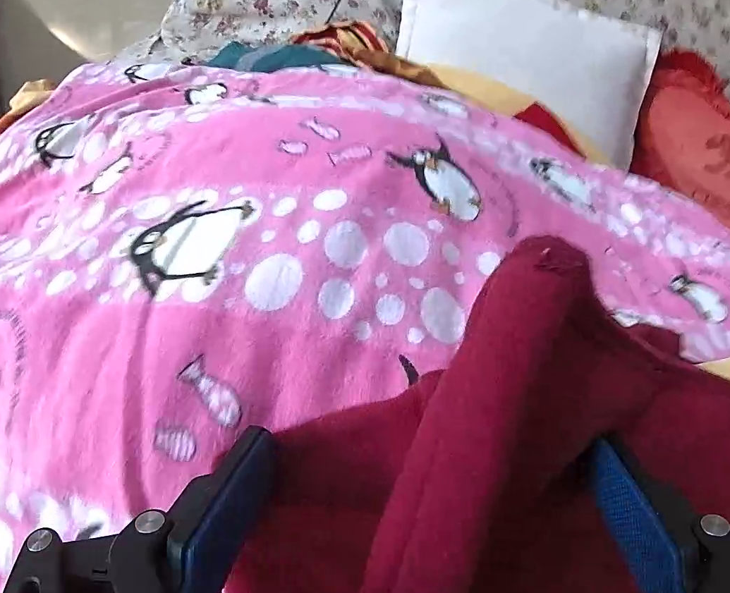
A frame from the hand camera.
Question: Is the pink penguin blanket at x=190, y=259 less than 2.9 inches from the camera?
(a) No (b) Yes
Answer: (a) No

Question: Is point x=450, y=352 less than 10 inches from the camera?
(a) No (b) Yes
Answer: (b) Yes

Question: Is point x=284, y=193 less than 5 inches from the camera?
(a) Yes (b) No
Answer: (b) No

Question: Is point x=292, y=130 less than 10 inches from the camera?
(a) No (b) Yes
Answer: (b) Yes

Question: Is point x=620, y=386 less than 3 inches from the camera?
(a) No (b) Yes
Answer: (a) No

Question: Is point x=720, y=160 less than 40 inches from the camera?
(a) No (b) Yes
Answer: (b) Yes

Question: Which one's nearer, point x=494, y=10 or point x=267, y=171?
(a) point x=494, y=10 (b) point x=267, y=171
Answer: (b) point x=267, y=171

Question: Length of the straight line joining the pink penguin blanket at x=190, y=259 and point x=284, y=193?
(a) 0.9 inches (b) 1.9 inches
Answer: (b) 1.9 inches

